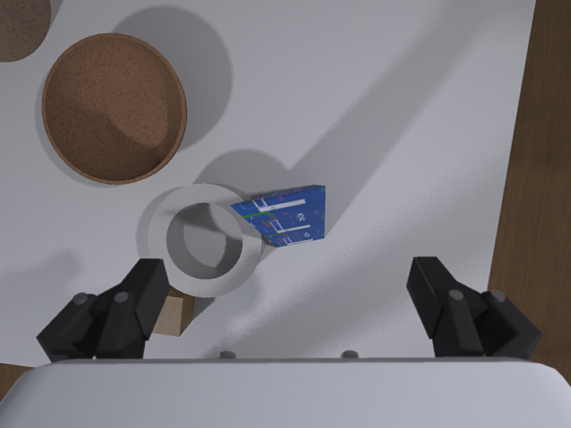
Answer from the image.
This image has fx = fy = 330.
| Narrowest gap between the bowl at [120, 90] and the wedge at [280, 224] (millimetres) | 90 |
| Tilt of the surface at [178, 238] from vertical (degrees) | 0 |
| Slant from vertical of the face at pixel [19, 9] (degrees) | 5 |
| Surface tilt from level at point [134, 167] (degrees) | 51 |
